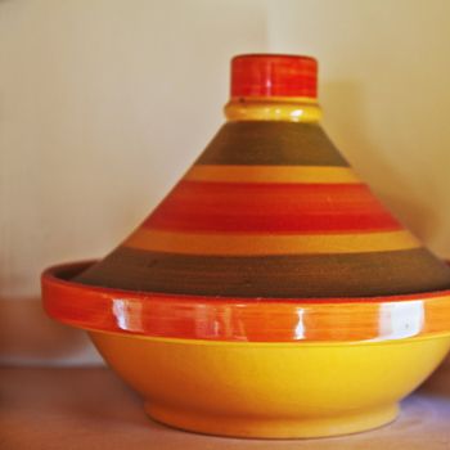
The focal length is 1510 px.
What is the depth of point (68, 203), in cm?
108.4
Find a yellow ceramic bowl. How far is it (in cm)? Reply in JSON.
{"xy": [274, 352], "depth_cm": 84.3}
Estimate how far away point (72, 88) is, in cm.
107.8
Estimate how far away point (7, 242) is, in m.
1.08
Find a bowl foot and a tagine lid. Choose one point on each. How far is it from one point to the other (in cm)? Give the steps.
Bowl foot: at (271, 424), depth ≈ 89.3 cm
Tagine lid: at (270, 208), depth ≈ 90.0 cm
Difference in the image plane ≈ 12.8 cm
Depth difference = 90.0 - 89.3 = 0.7 cm
Distance = sqrt(difference in the image plane^2 + depth difference^2) = sqrt(12.8^2 + 0.7^2) = 12.8 cm
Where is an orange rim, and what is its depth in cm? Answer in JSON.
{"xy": [274, 311], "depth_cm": 82.4}
